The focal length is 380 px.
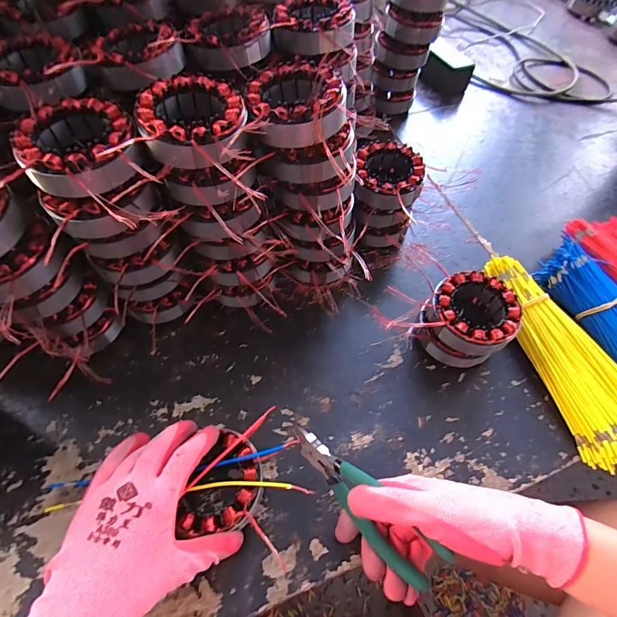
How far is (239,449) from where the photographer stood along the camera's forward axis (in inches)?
13.65

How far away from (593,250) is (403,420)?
1.124ft

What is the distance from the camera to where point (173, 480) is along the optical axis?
0.283 metres

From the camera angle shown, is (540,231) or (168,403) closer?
(168,403)

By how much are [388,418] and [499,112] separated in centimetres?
64.0

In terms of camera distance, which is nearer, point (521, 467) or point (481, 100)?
point (521, 467)

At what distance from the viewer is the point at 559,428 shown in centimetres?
39.5

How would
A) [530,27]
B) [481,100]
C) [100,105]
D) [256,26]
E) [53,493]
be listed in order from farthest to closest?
1. [530,27]
2. [481,100]
3. [256,26]
4. [53,493]
5. [100,105]

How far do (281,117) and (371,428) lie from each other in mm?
303

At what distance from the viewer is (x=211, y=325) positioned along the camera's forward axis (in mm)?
460

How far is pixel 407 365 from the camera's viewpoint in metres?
0.434

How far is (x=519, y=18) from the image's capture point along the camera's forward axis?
927 mm

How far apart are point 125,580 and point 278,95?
0.391 meters

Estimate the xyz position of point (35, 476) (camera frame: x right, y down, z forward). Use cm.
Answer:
(-25.9, 15.9, 36.0)

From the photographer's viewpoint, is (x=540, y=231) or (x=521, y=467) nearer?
(x=521, y=467)

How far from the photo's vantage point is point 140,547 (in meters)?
0.251

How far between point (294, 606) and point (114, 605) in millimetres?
666

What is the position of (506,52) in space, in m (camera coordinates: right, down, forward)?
(0.437, -0.566, 0.842)

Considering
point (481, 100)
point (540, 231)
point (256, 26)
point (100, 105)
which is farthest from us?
point (481, 100)

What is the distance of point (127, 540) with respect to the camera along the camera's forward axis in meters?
0.250

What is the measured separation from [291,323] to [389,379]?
13.1cm

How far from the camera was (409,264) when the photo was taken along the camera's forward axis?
0.512 metres

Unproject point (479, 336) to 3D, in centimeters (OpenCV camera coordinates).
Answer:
(16.8, 2.7, 37.4)
